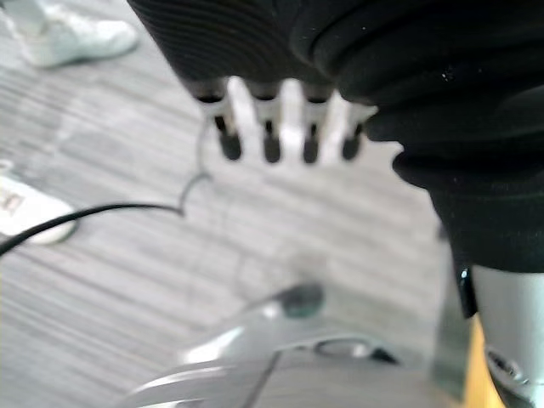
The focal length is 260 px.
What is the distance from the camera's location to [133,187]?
1.809ft

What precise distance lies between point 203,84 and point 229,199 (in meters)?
0.50

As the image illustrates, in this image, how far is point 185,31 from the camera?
68 mm

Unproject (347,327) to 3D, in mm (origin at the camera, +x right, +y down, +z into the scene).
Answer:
(138, 233, 510)

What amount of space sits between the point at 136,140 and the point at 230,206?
267mm

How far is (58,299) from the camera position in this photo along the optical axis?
45.7cm

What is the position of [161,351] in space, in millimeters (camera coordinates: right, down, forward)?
(-210, 251, 456)

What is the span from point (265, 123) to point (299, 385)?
0.17m

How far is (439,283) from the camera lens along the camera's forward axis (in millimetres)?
557

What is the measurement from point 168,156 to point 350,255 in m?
0.47

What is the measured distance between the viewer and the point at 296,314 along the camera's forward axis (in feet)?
1.67

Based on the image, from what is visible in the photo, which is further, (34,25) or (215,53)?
(34,25)

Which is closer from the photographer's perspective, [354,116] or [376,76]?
[376,76]

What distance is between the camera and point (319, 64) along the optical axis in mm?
64

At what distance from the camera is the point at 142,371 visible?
1.444 feet

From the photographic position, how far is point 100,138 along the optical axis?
0.58 m

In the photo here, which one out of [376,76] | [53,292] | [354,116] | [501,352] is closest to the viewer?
[376,76]

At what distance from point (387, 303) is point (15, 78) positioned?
993 mm

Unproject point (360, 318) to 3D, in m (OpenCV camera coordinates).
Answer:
(0.168, 0.218, 0.519)

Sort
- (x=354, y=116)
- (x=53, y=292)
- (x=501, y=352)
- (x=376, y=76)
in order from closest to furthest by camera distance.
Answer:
(x=376, y=76) → (x=501, y=352) → (x=354, y=116) → (x=53, y=292)

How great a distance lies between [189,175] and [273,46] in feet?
1.81

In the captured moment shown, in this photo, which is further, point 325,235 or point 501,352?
point 325,235

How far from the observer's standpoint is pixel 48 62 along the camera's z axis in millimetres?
605
